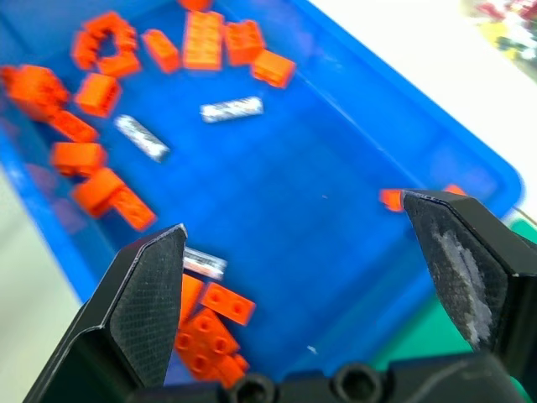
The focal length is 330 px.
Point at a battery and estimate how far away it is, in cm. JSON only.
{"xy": [245, 107], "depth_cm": 26.4}
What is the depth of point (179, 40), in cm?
29.6
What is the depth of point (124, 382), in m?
0.07
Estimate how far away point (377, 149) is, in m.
0.26
